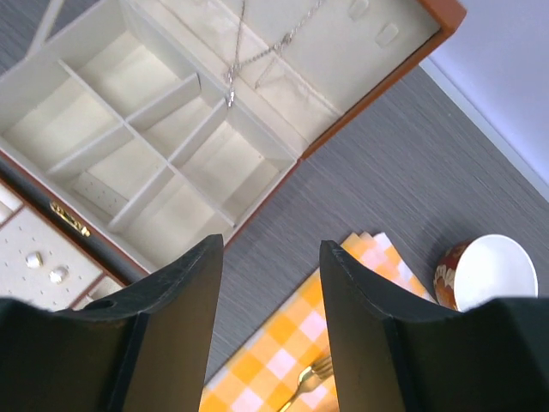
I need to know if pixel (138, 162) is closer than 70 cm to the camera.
yes
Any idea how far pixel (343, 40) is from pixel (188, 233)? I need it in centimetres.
roughly 22.7 cm
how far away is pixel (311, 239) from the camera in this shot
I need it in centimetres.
roughly 38.2 cm
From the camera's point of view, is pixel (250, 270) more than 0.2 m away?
yes
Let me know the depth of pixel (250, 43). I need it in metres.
roughly 0.279 m
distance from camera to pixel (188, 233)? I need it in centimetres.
roughly 34.4 cm
